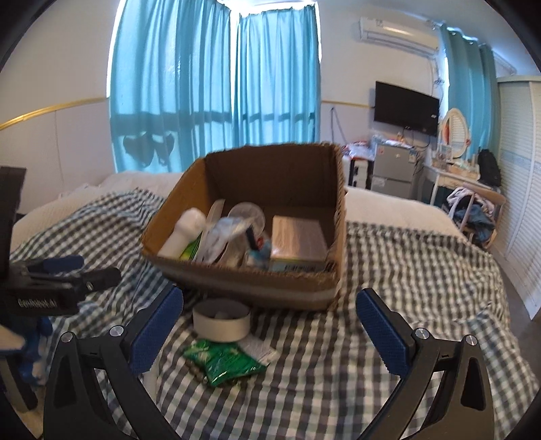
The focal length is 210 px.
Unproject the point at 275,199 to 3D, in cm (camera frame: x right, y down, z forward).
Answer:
(1.0, -5.5, 41.4)

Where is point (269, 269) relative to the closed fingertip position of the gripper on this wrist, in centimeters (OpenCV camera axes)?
(-0.3, 1.2, 10.5)

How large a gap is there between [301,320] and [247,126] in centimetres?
224.7

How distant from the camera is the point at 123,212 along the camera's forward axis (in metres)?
0.396

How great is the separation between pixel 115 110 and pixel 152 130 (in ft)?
0.982

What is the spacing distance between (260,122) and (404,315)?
7.365 feet

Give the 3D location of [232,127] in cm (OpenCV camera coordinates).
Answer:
(-40.4, -105.6, 201.5)

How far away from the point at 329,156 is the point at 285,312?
9.39 inches

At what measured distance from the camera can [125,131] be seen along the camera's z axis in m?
0.863

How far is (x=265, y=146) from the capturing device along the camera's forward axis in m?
0.324

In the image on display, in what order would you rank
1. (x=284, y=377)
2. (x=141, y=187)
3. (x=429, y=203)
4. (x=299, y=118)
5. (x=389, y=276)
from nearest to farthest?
(x=284, y=377)
(x=389, y=276)
(x=141, y=187)
(x=429, y=203)
(x=299, y=118)

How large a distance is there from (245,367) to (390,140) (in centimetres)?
188.6

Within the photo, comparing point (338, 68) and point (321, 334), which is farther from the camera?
point (338, 68)

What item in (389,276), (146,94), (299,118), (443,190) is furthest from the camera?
(299,118)

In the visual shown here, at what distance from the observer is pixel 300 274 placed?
0.595ft

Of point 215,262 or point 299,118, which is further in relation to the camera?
point 299,118

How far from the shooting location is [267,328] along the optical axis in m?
0.244

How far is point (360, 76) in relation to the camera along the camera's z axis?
146.9 cm

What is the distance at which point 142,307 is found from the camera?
0.865ft

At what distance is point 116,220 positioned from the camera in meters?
0.361

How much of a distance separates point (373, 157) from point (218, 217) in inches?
62.92

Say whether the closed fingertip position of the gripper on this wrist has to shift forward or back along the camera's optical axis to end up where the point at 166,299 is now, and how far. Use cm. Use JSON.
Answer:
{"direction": "back", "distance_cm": 4.2}

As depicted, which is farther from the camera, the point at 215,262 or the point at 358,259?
the point at 358,259

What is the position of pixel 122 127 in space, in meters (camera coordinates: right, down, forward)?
(-0.810, -0.546, 0.831)

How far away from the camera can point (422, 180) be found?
160.4 centimetres

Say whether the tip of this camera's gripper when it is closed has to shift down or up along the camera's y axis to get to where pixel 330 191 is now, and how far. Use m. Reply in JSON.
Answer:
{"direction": "up", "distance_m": 0.101}

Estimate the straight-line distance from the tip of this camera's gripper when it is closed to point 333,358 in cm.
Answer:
12.7
